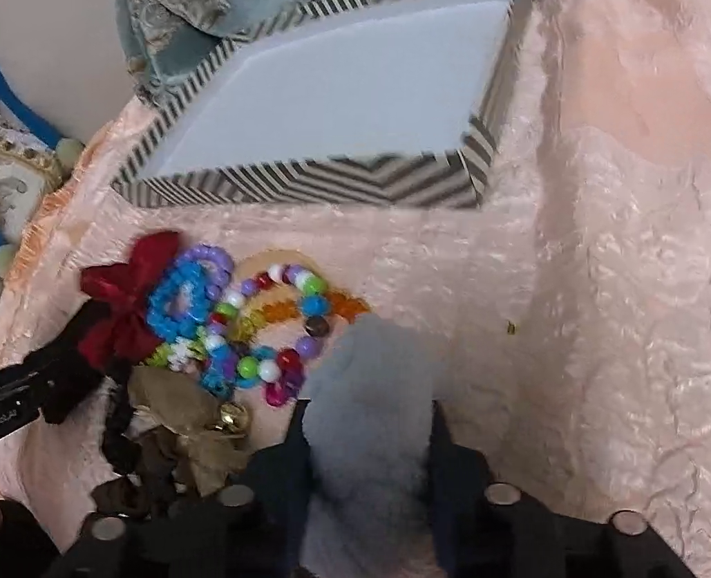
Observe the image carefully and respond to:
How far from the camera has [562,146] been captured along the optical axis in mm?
163

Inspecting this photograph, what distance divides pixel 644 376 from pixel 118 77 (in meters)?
0.802

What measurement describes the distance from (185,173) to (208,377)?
0.143 meters

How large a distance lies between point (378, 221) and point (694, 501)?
0.177m

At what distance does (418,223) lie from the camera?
0.633 ft

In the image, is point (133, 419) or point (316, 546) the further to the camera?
point (133, 419)

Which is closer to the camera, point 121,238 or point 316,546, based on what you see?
point 316,546

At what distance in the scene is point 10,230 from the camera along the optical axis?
1.999 feet

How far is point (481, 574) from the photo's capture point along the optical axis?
63 millimetres

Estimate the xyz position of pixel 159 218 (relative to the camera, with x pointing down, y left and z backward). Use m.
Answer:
(-0.060, 0.163, -0.326)

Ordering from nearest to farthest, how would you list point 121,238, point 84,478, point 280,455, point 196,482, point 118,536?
point 118,536
point 280,455
point 196,482
point 84,478
point 121,238

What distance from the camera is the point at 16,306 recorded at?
0.450m

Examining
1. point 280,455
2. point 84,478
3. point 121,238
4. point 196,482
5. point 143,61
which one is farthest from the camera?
point 143,61

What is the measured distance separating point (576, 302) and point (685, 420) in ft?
0.176

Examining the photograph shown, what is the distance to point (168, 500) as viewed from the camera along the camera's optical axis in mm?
151

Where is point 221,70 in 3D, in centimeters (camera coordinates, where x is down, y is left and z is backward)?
(-23.9, 14.6, -40.6)

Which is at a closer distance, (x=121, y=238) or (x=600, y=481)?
(x=600, y=481)

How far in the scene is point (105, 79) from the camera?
59.7cm

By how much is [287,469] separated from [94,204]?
0.505 m

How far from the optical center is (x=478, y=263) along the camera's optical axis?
166 mm

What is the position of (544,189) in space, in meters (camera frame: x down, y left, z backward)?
(-0.044, -0.082, -0.170)

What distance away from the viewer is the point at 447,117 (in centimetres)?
22.3

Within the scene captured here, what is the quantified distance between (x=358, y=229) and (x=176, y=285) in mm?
127
